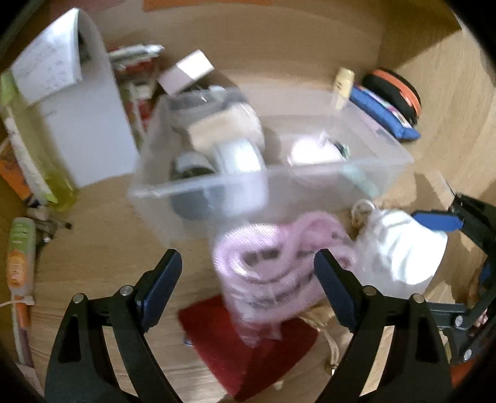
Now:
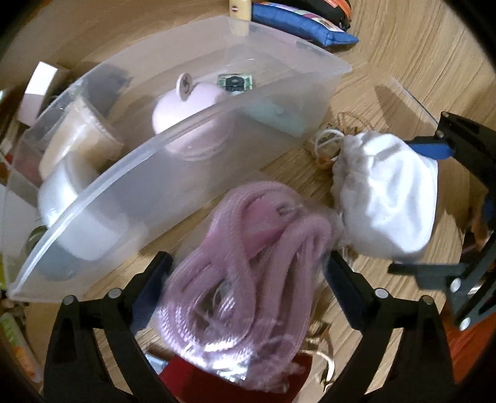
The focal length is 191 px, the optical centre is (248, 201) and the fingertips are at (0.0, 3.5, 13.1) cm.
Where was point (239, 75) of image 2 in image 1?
[340, 143]
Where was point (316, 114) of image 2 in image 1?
[382, 186]
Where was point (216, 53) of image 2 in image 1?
[319, 117]
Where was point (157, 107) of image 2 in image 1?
[295, 142]
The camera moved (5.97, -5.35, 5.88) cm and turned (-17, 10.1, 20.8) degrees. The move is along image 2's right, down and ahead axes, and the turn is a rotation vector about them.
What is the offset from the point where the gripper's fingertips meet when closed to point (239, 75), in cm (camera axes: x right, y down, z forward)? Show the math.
Match in image 1: (340, 143)
Lens distortion: too large to triangulate
Depth ≈ 16.6 cm
Right of the camera ≈ -0.9 cm
Down from the camera ≈ -13.0 cm
Offset = (right, down, depth) - fingertips = (-0.9, -13.0, 16.6) - (0.0, 3.5, 13.1) = (-0.9, -16.5, 3.5) cm
Between the fingers? no
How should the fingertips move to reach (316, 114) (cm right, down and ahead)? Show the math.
Match in image 1: (382, 186)
Lens distortion: too large to triangulate
Depth ≈ 12.2 cm
Right of the camera ≈ 4.9 cm
Down from the camera ≈ -6.3 cm
Offset = (right, down, depth) - fingertips = (4.9, -6.3, 12.2) - (0.0, 3.5, 13.1) = (4.9, -9.8, -0.9) cm
Between the fingers? no
